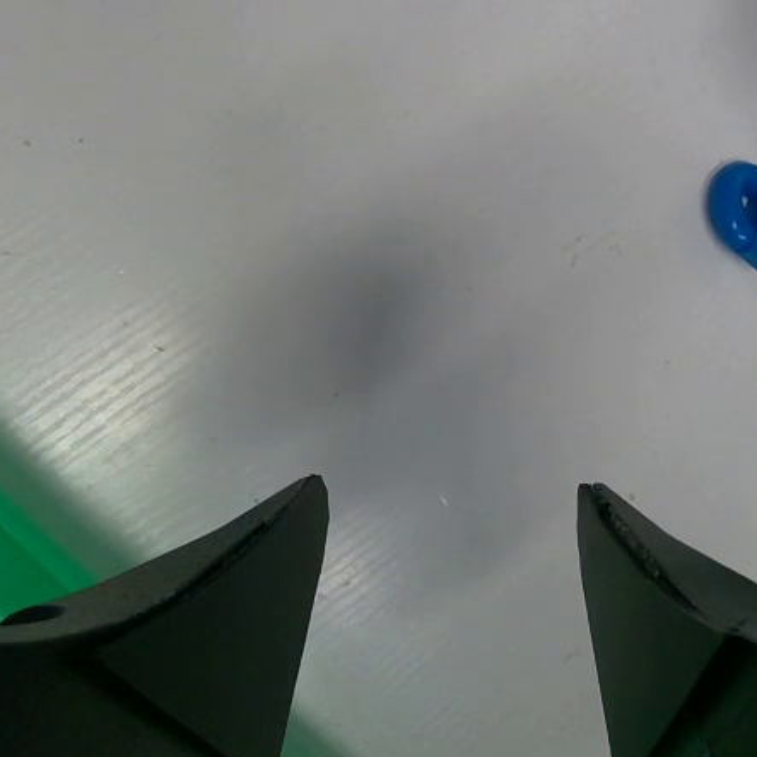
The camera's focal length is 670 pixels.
Is the dark blue lego at 754,209 positioned less than 30 centimeters from the arm's fingertips? Write 1 for yes and 0 for no.
=> 1
